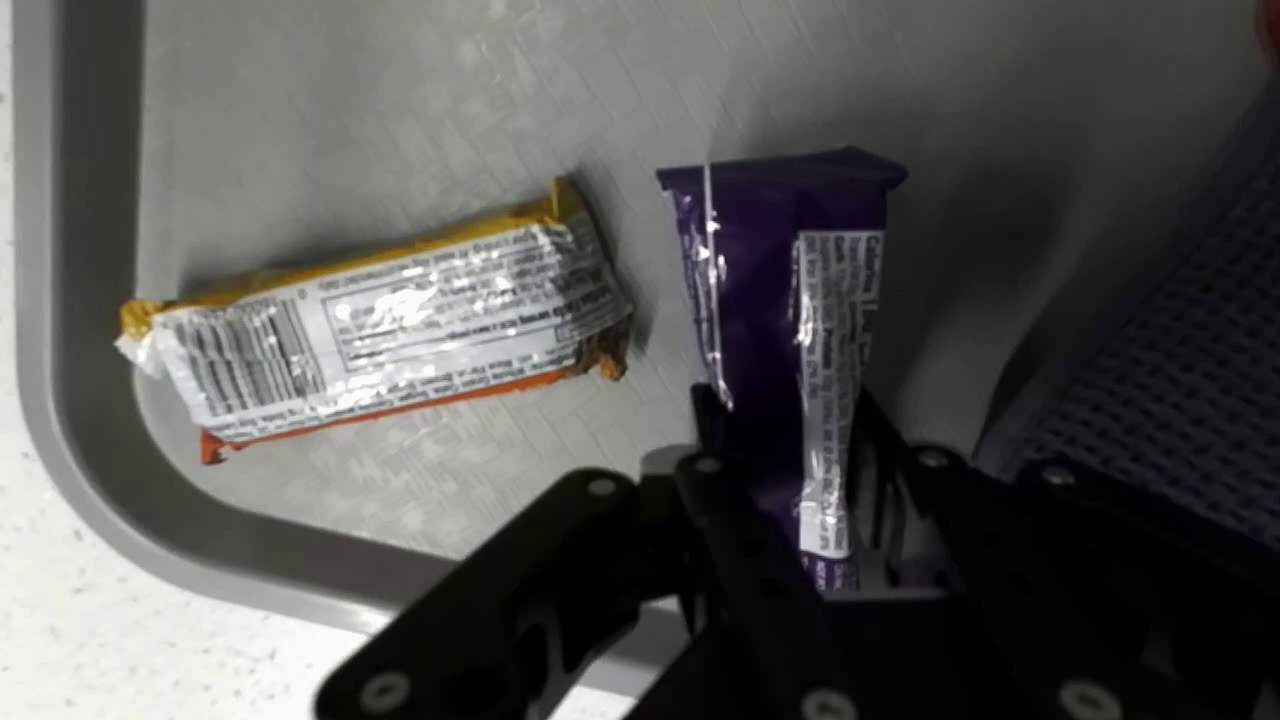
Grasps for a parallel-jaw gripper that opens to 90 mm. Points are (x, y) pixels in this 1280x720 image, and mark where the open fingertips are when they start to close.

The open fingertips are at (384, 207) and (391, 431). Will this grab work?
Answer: Yes

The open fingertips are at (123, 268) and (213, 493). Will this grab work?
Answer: No

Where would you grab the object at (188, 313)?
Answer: [[342, 210], [427, 433]]

